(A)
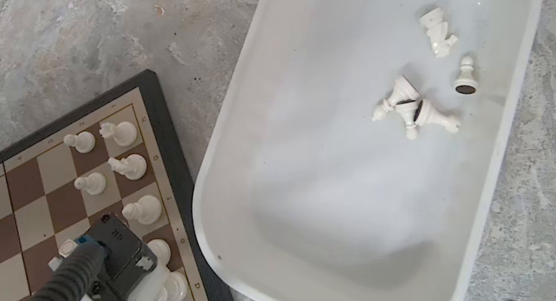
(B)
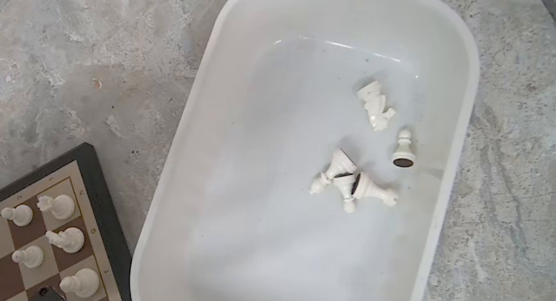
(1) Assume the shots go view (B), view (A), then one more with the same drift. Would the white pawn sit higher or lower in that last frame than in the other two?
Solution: higher
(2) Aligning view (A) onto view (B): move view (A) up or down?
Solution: down
